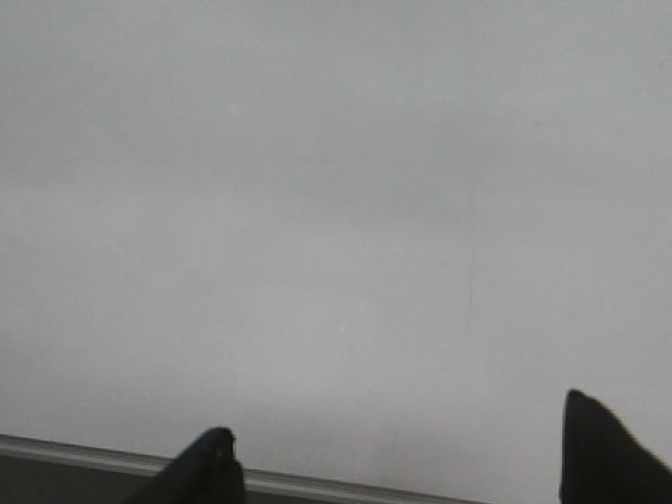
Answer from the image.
how far ahead of the gripper tips is the whiteboard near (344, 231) along its axis
Give it in millimetres. Answer: 224 mm.
Sideways adjustment for the whiteboard (millimetres)? Answer: 31 mm left or so.
